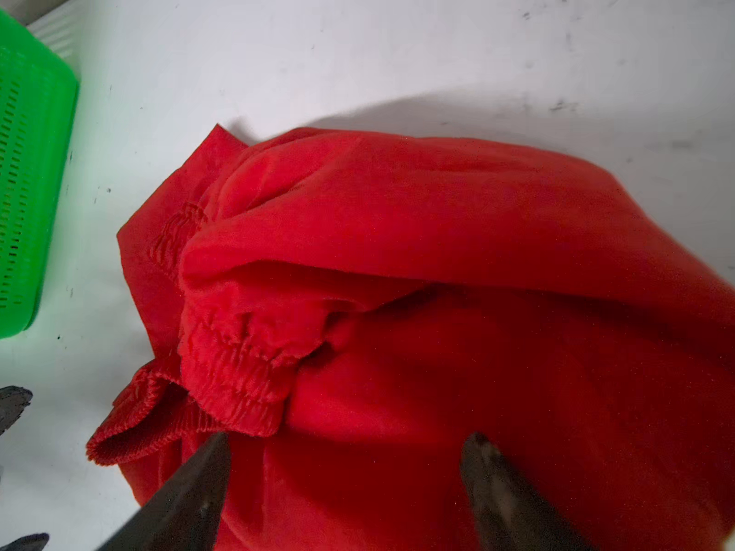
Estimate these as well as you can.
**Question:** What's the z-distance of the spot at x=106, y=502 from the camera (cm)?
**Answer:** 25.3 centimeters

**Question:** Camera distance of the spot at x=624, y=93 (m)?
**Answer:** 0.156 meters

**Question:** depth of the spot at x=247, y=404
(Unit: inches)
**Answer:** 5.7 inches

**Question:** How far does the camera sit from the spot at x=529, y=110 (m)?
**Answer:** 0.169 meters

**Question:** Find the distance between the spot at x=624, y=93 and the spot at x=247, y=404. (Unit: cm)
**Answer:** 22.8 centimeters

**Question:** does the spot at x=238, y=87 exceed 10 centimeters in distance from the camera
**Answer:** yes

